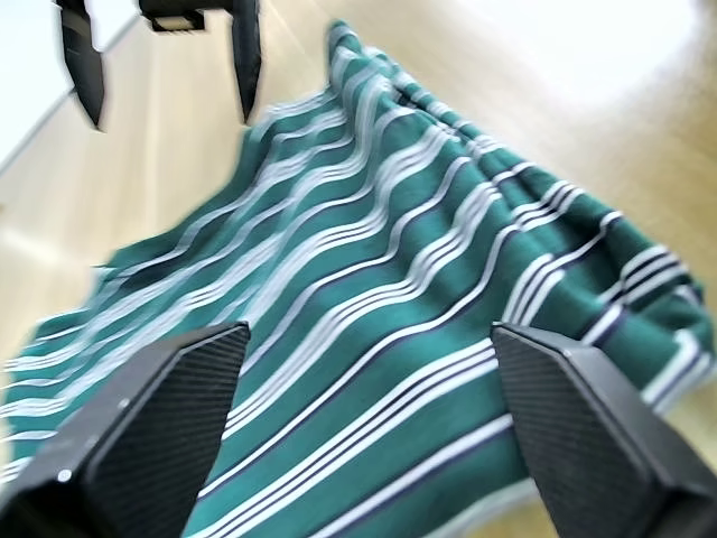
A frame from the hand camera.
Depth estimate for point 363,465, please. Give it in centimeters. 10.6 centimeters
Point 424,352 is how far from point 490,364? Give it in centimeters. 2.0 centimeters
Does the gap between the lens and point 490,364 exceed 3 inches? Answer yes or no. Yes
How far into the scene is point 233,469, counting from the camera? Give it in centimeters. 13.3 centimeters
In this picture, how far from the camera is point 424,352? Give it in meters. 0.109 meters
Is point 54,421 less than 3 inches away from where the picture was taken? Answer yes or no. No
